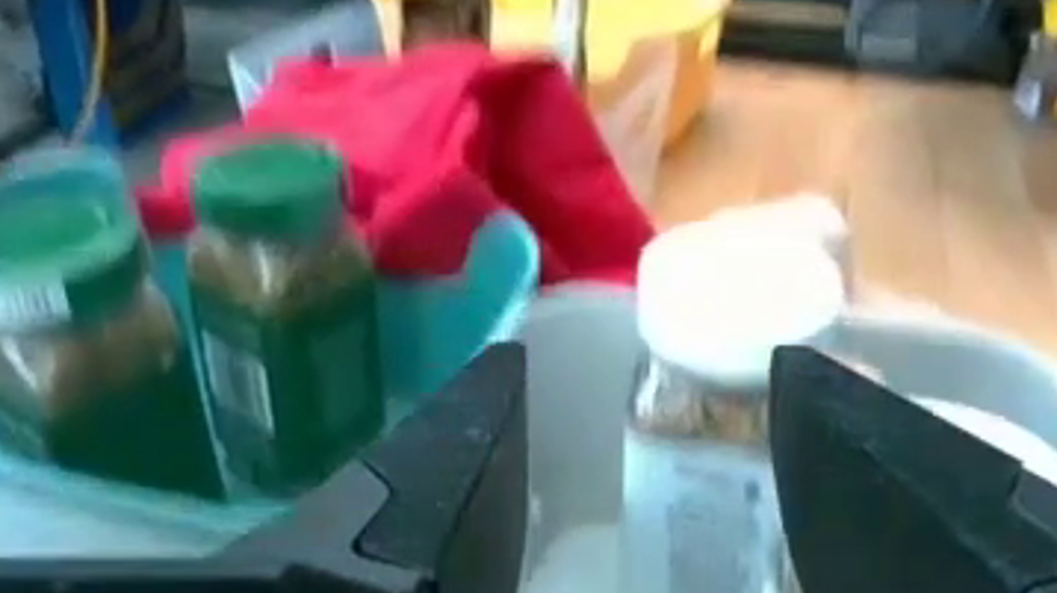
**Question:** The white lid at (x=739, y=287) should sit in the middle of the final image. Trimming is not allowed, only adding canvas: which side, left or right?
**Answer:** right

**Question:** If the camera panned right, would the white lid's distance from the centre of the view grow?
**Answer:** no

